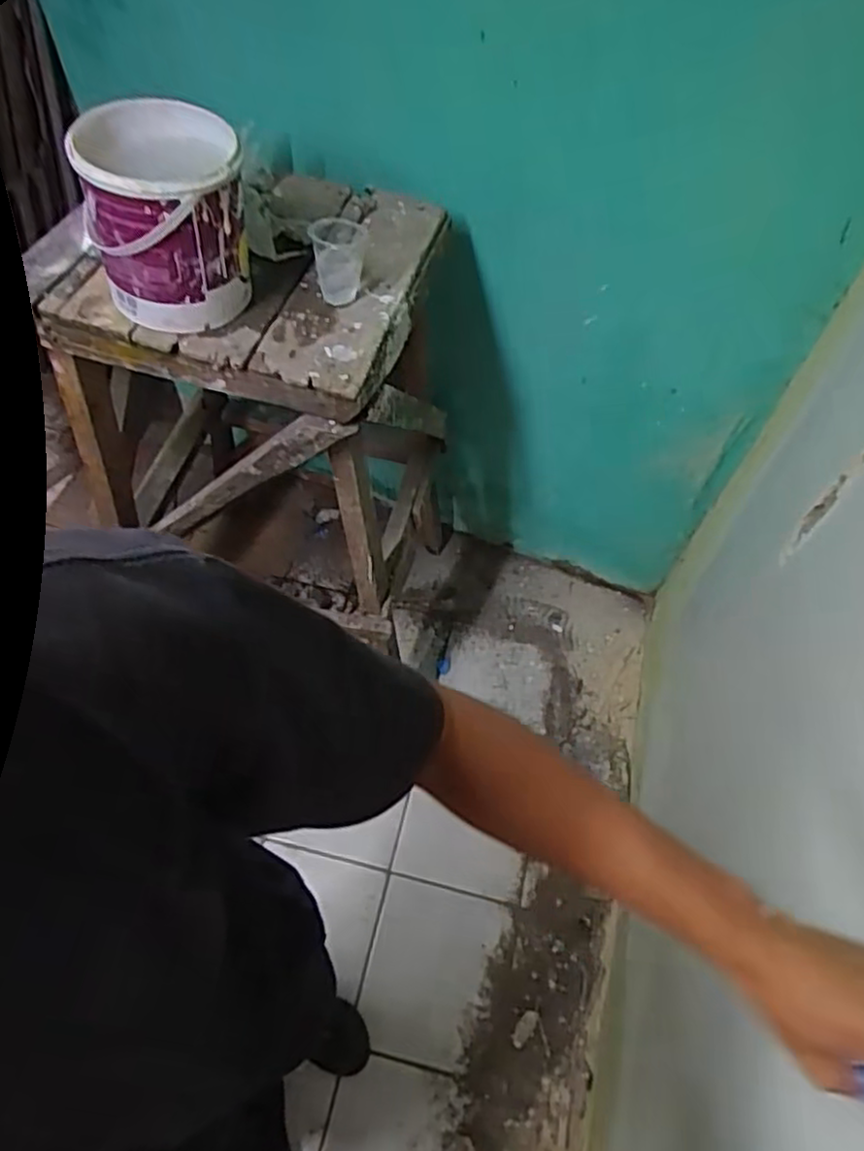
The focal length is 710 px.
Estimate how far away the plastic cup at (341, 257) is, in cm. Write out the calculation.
Endpoints: (331, 217), (347, 305)
Physical size ~ 12.0 cm
Size in the image = sqrt((347 - 331)**2 + (305 - 217)**2) = 89 px
Distance from the camera = focal length * physical size / size in the image = 710 * 12.0 / 89 = 95.7 cm
